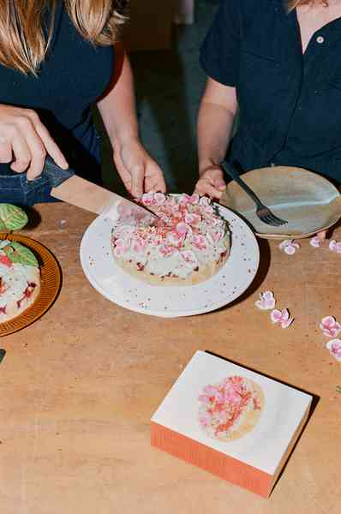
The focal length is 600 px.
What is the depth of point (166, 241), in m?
1.13
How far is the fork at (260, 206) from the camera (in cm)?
130.6
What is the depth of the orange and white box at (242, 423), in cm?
90.0
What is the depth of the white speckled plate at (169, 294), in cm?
111.5
